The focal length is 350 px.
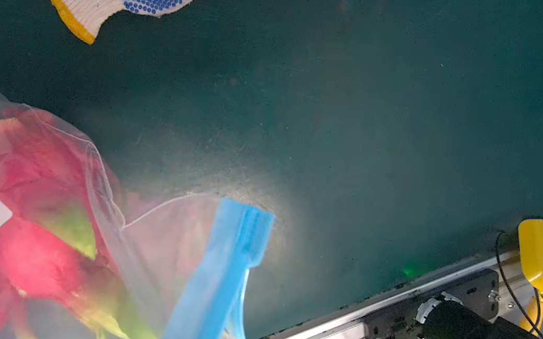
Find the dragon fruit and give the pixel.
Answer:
(39, 257)

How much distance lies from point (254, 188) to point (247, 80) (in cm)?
10.9

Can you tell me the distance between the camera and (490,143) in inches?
20.37

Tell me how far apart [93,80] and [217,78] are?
0.120 m

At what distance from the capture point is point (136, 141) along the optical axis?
32.4cm

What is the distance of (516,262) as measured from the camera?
0.558 metres

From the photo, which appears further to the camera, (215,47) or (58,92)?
(215,47)

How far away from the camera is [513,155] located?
53.9cm

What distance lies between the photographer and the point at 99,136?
307 millimetres

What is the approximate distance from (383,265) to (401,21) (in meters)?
0.272

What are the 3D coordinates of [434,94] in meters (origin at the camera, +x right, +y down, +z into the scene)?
(0.180, -0.082, 0.463)

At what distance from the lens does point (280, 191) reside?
405 millimetres

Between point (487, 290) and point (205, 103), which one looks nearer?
point (205, 103)

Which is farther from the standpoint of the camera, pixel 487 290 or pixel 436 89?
pixel 487 290

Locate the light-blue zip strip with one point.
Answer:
(211, 293)

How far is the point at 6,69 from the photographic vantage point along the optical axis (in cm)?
25.9

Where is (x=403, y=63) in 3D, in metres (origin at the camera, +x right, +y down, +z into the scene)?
(0.139, -0.112, 0.434)

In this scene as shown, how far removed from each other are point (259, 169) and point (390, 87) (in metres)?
0.174

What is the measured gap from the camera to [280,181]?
403 millimetres
